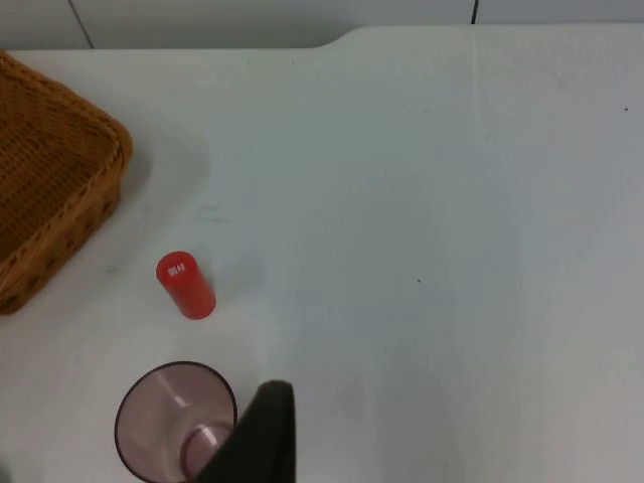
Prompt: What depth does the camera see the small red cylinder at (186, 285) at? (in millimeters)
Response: Estimated at 436 mm.

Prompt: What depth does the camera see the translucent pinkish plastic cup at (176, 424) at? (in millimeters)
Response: Estimated at 420 mm.

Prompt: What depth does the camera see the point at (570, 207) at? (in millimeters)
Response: Estimated at 513 mm.

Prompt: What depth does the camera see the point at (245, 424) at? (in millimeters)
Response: Estimated at 97 mm.

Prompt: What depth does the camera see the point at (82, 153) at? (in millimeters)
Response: Estimated at 558 mm.

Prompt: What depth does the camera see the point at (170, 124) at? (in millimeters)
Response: Estimated at 587 mm.

